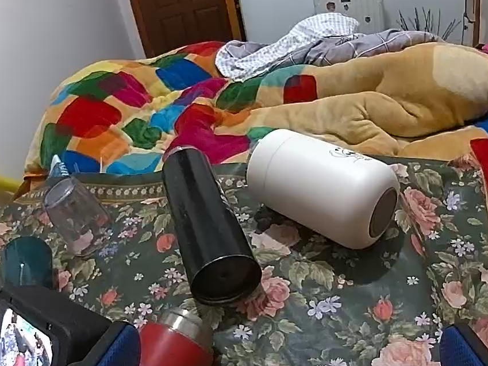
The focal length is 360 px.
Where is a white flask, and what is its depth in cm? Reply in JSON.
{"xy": [341, 193], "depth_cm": 27.9}
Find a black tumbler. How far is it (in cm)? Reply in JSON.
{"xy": [223, 271], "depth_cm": 28.0}
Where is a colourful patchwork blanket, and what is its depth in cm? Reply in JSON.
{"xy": [118, 115], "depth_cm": 76.2}
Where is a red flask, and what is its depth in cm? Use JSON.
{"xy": [175, 362], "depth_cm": 22.0}
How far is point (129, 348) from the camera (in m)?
0.108
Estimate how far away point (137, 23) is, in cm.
229.5
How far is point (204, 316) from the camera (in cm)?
29.8
